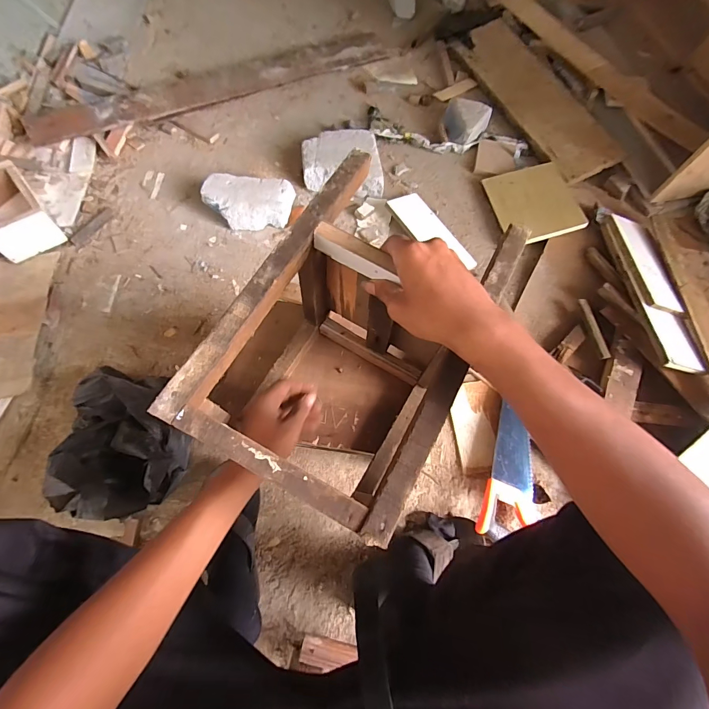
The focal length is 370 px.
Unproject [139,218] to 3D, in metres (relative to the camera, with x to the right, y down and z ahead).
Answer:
(-0.541, -0.343, 0.928)

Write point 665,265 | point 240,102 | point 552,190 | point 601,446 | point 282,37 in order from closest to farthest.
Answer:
point 601,446 < point 665,265 < point 552,190 < point 240,102 < point 282,37

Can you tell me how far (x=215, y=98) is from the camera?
41.17 inches

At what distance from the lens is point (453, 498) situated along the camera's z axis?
28.72 inches

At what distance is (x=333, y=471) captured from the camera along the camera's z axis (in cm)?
73.2

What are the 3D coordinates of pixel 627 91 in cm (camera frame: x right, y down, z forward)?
(78.6, -75.7, 106.5)

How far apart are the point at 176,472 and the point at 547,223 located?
1.00 m

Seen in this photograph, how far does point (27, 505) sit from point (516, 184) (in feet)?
4.28

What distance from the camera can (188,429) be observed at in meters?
0.29

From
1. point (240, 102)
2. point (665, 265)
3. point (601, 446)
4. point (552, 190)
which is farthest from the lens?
point (240, 102)

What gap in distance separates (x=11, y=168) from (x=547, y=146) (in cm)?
130.3

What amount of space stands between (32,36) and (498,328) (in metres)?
1.62

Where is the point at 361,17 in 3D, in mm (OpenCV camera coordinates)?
(24, -1148, 1260)

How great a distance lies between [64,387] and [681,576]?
959mm

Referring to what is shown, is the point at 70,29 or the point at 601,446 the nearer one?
the point at 601,446

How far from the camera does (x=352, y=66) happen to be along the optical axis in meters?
1.16

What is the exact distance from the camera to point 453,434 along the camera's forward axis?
0.77m

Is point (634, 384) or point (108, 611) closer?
point (108, 611)

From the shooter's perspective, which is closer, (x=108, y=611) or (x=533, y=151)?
(x=108, y=611)

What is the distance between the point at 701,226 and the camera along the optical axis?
37.47 inches

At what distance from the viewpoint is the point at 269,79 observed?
1101 mm

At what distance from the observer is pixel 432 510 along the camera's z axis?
2.358 feet

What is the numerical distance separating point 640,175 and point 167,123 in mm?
1290
